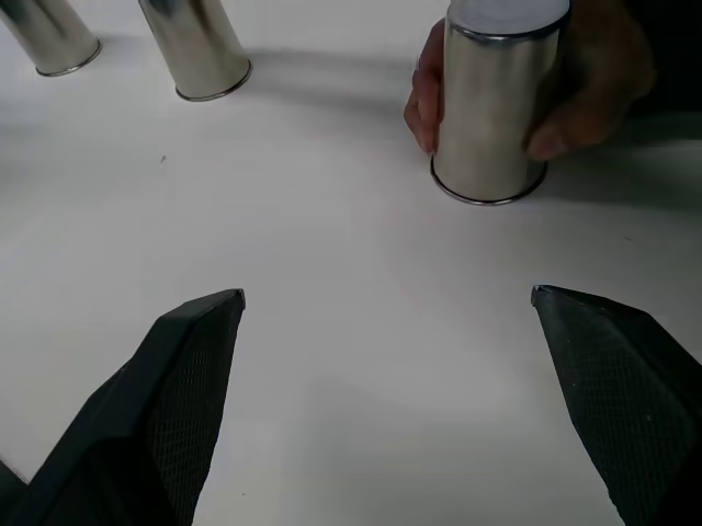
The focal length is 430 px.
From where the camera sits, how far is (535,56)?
16.6 cm

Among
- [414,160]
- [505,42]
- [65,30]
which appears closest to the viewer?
[505,42]

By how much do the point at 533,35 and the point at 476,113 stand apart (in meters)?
0.04

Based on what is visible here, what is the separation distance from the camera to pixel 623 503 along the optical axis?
0.07 m

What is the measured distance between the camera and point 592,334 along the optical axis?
0.258 feet

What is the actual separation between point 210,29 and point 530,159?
216 mm

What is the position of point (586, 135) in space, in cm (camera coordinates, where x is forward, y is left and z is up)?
(18.6, -10.4, 5.5)

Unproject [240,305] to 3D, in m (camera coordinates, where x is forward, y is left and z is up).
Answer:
(0.101, 0.024, -0.010)

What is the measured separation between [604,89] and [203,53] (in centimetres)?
23.6

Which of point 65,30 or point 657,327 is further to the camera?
point 65,30

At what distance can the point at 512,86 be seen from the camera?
174 millimetres

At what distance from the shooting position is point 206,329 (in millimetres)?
78

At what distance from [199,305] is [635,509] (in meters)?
0.08

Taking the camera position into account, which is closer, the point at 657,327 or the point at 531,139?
the point at 657,327

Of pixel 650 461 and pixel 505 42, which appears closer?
pixel 650 461

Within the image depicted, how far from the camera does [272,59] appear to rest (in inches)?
12.54

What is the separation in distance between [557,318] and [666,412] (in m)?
0.03

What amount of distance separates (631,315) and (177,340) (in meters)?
0.08

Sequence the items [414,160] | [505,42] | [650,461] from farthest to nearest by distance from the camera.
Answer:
1. [414,160]
2. [505,42]
3. [650,461]

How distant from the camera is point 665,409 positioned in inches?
2.39

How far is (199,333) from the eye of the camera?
0.243 ft

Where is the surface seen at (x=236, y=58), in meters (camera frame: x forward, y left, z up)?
(0.302, 0.076, 0.143)

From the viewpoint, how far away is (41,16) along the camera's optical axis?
33.6 centimetres
